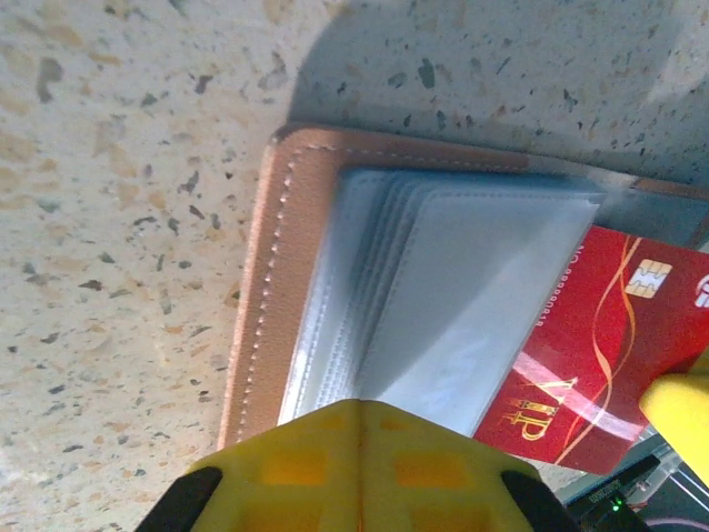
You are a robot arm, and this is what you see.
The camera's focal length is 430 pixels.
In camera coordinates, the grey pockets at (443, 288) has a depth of 8.5 centimetres.
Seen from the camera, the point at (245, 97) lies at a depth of 6.1 centimetres.
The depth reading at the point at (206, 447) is 9.8 centimetres.
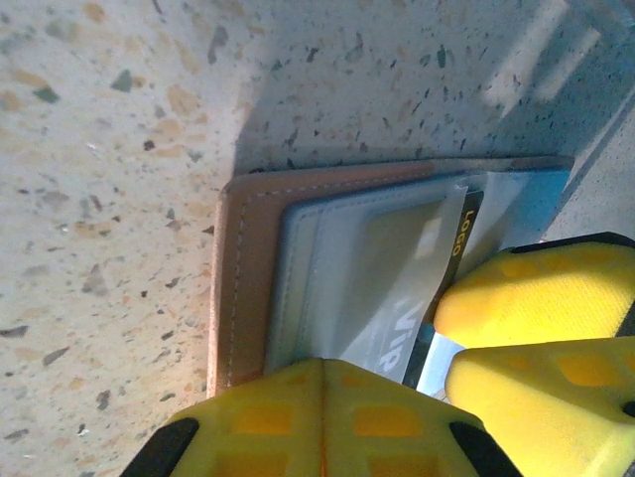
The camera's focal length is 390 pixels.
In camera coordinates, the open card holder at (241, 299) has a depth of 7.3 centimetres.
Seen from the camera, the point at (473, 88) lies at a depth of 10.0 centimetres.
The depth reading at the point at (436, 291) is 12.3 centimetres.
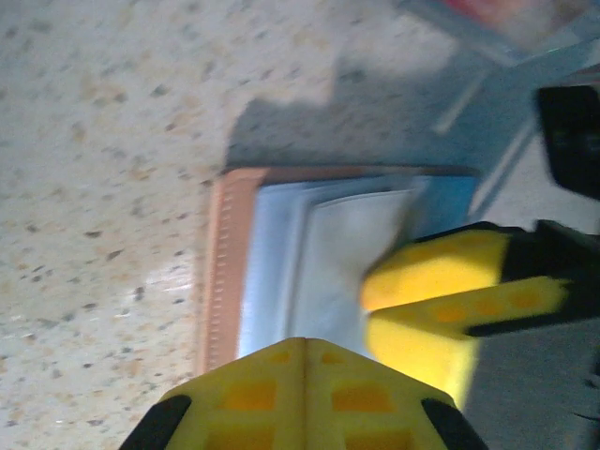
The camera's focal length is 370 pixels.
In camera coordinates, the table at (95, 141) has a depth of 8.1 centimetres.
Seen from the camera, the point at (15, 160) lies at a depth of 7.3 centimetres.
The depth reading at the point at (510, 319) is 10.6 centimetres.
